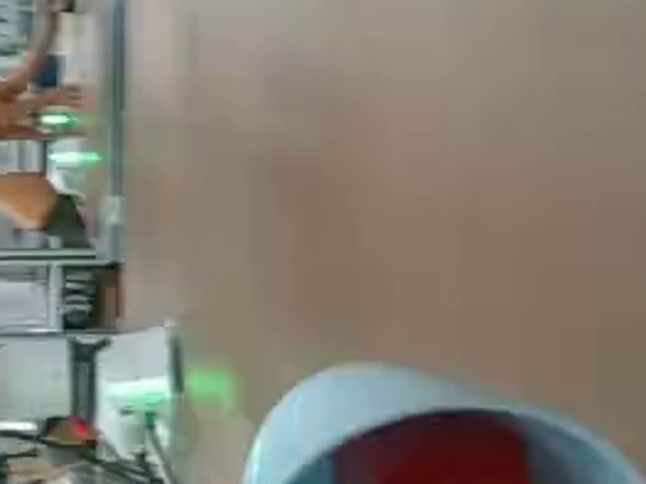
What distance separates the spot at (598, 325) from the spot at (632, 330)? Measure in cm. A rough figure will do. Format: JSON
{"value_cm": 2}
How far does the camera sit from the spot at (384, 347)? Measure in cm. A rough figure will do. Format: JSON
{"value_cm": 59}
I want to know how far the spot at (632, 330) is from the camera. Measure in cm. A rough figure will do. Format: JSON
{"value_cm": 35}
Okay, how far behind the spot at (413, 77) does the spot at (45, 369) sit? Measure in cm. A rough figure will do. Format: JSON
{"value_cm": 65}
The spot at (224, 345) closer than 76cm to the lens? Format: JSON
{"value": false}
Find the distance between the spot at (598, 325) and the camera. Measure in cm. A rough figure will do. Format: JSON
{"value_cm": 37}
